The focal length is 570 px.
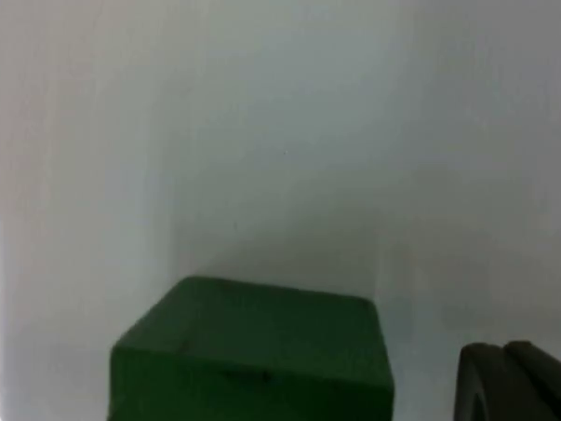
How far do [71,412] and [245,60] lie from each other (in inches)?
4.45

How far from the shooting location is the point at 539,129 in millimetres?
141

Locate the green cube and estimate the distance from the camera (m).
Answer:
(251, 364), 0.103 m

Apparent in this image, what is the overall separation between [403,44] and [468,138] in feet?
0.09

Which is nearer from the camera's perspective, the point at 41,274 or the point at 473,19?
the point at 473,19

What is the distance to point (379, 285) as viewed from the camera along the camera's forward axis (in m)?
0.15

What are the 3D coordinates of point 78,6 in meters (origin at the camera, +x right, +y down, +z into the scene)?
(-0.053, -0.053, 0.152)

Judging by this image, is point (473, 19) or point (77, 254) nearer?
point (473, 19)

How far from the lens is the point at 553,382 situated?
0.321 ft

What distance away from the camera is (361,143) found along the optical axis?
147 mm

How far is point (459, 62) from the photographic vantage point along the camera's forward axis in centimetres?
14.2

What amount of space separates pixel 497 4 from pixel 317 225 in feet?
0.23

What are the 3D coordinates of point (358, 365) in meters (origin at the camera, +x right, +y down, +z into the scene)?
(0.015, 0.030, 0.108)

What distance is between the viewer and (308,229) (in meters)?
0.15

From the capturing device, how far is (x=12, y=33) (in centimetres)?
15.5

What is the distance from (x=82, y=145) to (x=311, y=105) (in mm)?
63

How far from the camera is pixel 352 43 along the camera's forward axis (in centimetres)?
14.4
